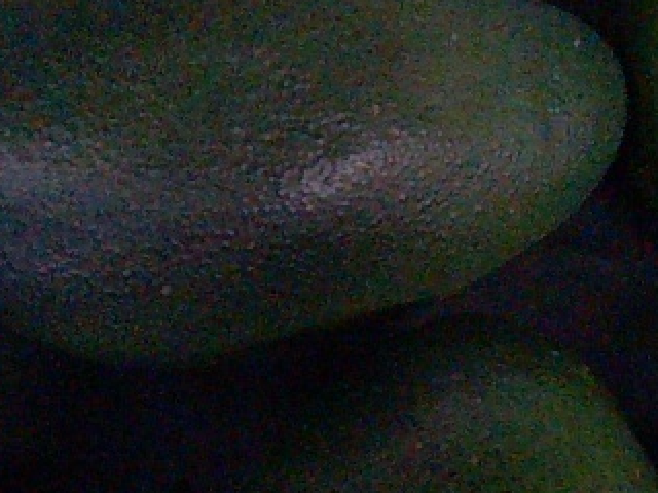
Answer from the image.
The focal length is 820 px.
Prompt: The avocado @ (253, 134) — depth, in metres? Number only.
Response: 0.083

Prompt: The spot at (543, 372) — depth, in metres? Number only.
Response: 0.090

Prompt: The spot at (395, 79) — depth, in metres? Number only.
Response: 0.087

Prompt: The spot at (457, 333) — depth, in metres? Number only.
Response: 0.093

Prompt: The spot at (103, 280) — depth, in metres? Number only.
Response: 0.084

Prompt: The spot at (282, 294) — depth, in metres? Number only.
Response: 0.086

